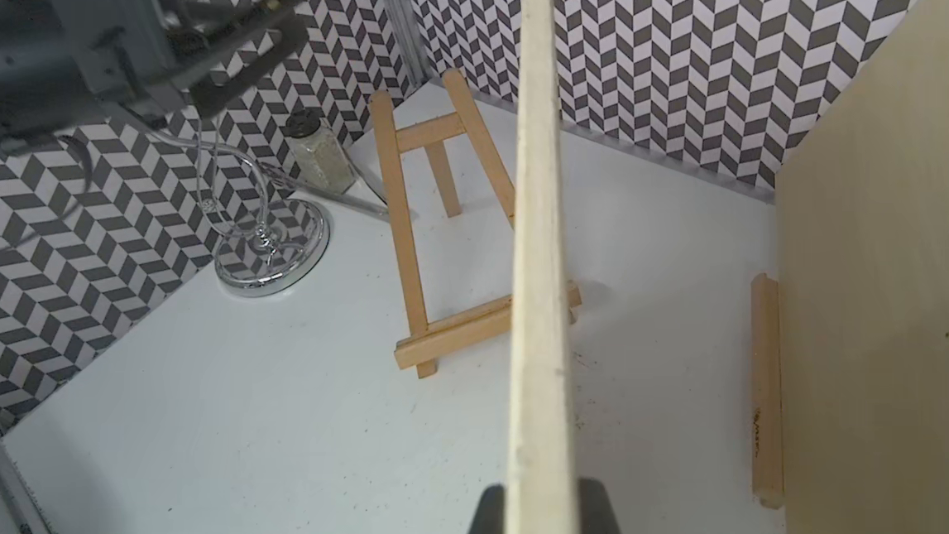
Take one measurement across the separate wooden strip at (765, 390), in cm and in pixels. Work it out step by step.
Physical size ≈ 19.7 cm
Endpoints: (764, 274), (768, 507)
Size in the image = √((768 − 764)² + (507 − 274)²) = 233 px
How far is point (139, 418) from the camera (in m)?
0.60
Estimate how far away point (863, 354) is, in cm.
37.6
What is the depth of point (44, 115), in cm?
24.6
